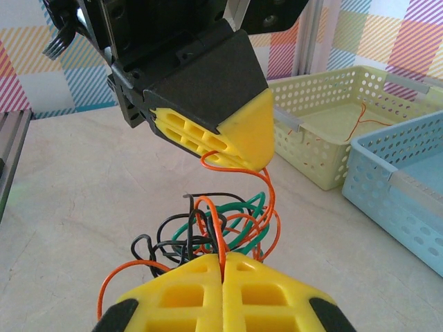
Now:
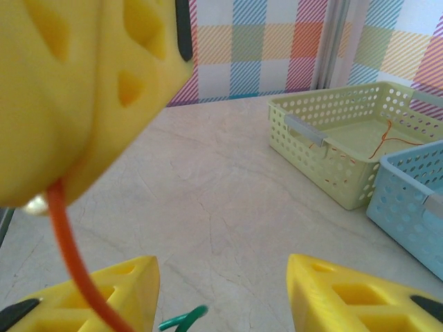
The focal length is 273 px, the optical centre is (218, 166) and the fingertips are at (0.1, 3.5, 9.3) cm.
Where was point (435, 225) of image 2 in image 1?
[400, 199]
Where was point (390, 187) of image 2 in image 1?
[360, 166]
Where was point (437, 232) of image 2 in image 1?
[402, 205]
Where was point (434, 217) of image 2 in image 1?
[398, 192]
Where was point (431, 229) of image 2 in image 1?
[397, 203]
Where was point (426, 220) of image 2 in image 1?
[392, 196]
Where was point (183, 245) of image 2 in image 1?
[170, 231]
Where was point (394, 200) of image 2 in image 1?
[365, 179]
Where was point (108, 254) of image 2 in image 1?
[100, 244]
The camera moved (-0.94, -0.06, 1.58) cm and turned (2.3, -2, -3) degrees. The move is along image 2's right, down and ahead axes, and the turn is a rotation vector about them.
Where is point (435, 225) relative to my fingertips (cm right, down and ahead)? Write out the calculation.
Match in image 1: (400, 199)
Lens distortion: small
Without the rotation = (400, 199) rotated by (-2.3, 2, 3) degrees = (413, 221)
Shift in x = 413 - 435 = -22 px
Pixels from centre = 413 - 218 = 195 px
Depth = (focal length * move right - pixels from centre * move ahead) / shift = (273 * (-0.94) - 195 * 1.58) / (-22) = (-256.62 - 308.1) / (-22) = -564.72 / (-22) = 25.7 cm
Right of the camera ~ 20.7 cm
Down from the camera ~ 5.6 cm
Offset = (right, down, depth) - fingertips = (20.7, 5.6, 25.7) - (0.1, 3.5, 9.3) = (20.6, 2.1, 16.4) cm
Would closing now pinch that exact spot? no
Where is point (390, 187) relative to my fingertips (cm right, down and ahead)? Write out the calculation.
Match in image 1: (360, 166)
Lens distortion: small
Without the rotation = (360, 166) rotated by (-2.3, 2, 3) degrees = (372, 185)
Shift in x = 372 - 390 = -18 px
Pixels from centre = 372 - 218 = 154 px
Depth = (focal length * move right - pixels from centre * move ahead) / shift = (273 * (-0.94) - 154 * 1.58) / (-18) = (-256.62 - 243.32) / (-18) = -499.94 / (-18) = 27.8 cm
Right of the camera ~ 17.7 cm
Down from the camera ~ 2.1 cm
Offset = (right, down, depth) - fingertips = (17.7, 2.1, 27.8) - (0.1, 3.5, 9.3) = (17.6, -1.4, 18.5) cm
Would closing now pinch that exact spot? no
